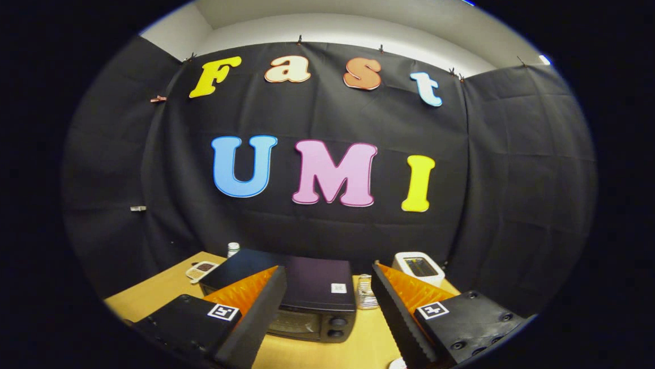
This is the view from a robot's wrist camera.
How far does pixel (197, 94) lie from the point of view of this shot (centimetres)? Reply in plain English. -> Pixel (197, 94) sits about 78.5 cm away.
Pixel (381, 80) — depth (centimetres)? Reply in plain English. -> It's roughly 84.7 cm from the lens.
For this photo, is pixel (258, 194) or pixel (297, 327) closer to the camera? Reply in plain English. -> That's pixel (297, 327).
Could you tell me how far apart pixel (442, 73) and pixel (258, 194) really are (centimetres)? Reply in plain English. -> Straight line: 148.3 cm.
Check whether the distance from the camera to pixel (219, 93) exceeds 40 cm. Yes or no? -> Yes.
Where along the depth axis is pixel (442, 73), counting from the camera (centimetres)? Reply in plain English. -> Estimated at 89.0 cm.
